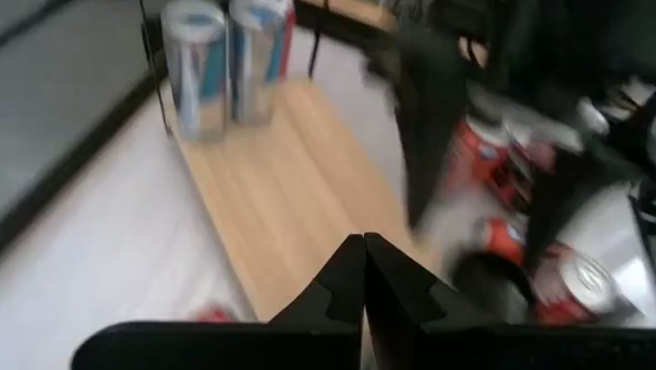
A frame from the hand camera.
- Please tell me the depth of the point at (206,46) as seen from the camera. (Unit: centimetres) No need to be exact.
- 30 centimetres
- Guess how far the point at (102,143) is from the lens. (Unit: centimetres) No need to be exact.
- 42 centimetres
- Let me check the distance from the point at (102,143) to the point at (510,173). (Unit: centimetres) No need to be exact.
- 51 centimetres
